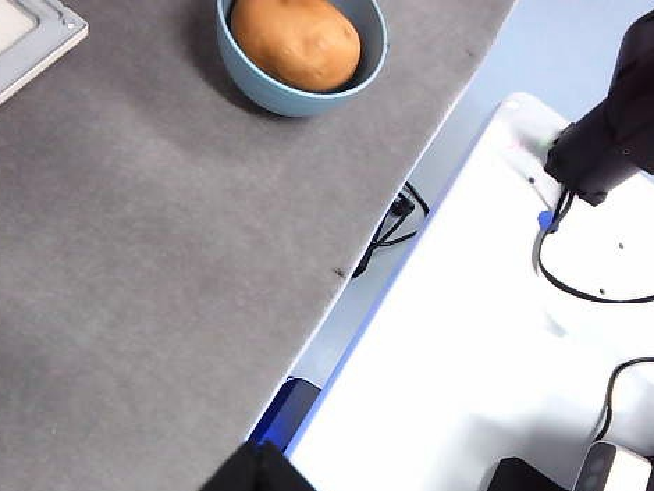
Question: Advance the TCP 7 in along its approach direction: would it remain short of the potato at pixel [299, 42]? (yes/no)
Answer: Yes.

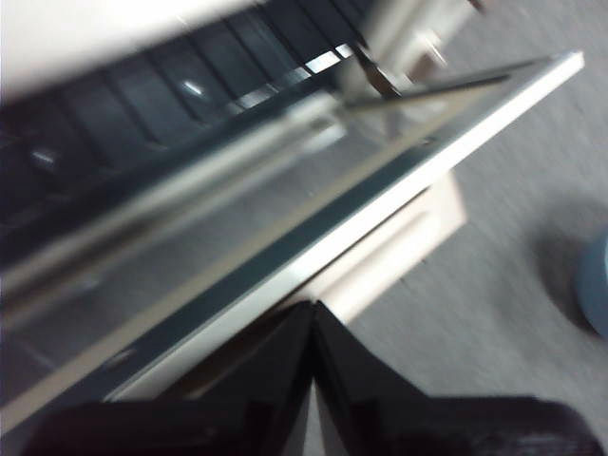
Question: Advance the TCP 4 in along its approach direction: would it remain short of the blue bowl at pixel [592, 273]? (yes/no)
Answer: Yes.

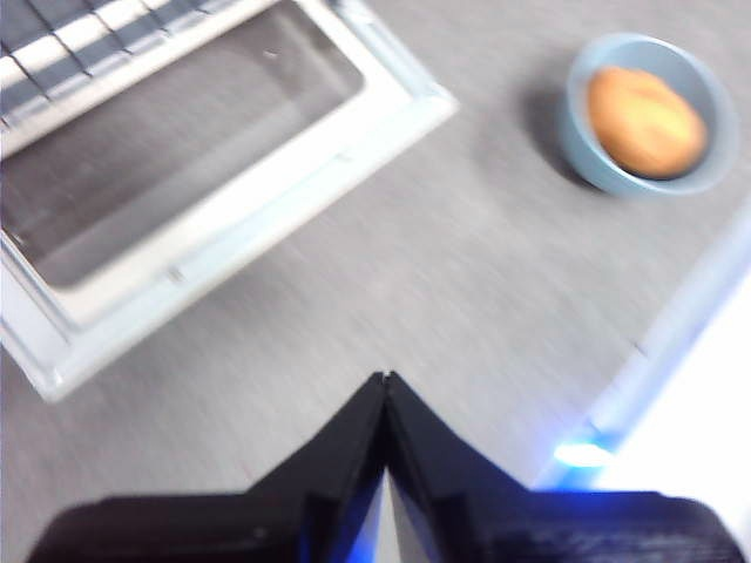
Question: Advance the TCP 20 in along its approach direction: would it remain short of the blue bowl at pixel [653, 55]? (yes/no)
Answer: No.

